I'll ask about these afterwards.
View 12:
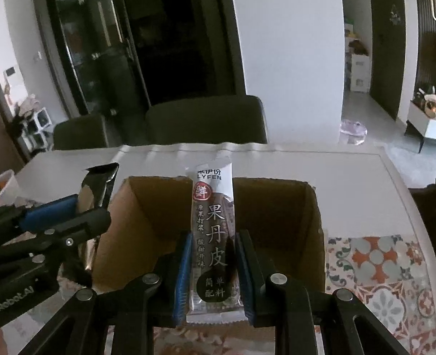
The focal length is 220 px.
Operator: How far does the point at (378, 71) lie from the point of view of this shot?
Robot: 2.205 metres.
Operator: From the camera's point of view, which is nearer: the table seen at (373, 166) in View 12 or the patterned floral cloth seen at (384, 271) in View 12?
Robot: The patterned floral cloth.
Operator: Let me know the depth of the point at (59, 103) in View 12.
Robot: 1.533 metres.
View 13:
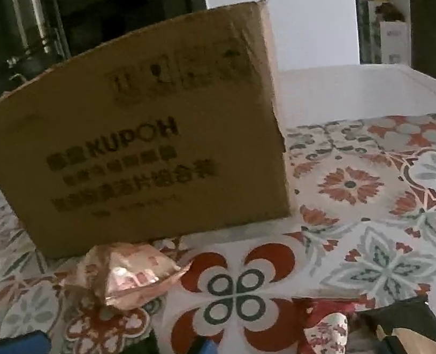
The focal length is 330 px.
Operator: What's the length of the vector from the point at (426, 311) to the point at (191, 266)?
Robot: 0.150 metres.
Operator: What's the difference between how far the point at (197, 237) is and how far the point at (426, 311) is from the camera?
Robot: 0.117 metres.
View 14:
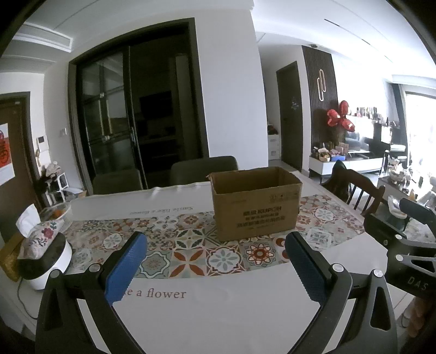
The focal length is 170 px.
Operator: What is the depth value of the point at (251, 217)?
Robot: 0.411 metres.
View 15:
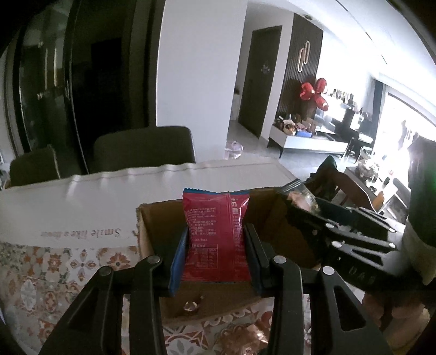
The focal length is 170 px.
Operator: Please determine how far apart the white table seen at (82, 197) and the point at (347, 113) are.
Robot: 4.090 metres.
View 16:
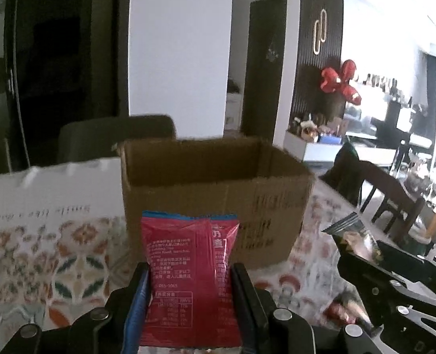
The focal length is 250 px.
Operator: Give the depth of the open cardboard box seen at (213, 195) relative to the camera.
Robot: 0.246 metres.
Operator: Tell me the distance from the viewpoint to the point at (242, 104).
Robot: 3.638 metres.
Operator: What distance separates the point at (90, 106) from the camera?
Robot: 1.379 metres.
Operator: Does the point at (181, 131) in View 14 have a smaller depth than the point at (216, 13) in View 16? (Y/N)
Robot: N.
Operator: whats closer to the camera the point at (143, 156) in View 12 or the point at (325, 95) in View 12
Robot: The point at (143, 156) in View 12.
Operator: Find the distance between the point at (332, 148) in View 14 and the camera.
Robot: 2.291 metres.
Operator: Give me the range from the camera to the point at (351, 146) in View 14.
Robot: 2.338 metres.
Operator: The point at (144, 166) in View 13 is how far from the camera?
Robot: 0.217 metres.
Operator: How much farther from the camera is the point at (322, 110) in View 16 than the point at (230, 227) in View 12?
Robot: 2.549 metres.
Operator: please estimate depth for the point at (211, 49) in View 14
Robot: 1.192 metres.
